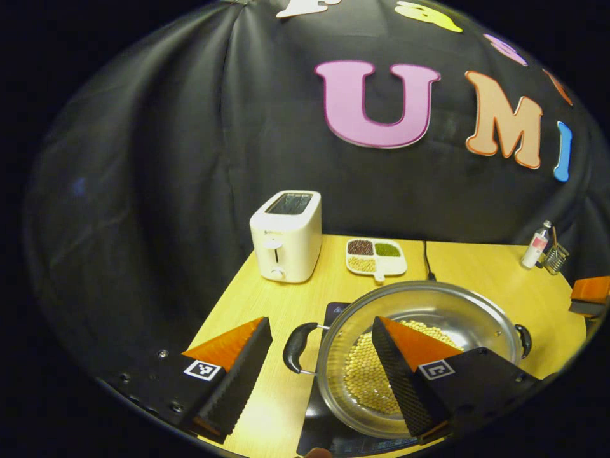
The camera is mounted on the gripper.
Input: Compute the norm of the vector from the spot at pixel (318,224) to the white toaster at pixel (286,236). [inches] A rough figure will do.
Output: 6 in
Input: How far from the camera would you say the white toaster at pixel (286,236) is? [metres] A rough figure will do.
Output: 0.38 m
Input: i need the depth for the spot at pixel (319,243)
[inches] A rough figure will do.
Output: 22 in
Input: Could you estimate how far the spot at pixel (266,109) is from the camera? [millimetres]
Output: 473 mm
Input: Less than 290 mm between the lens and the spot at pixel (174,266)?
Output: no
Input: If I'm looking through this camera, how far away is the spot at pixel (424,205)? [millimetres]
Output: 526 mm
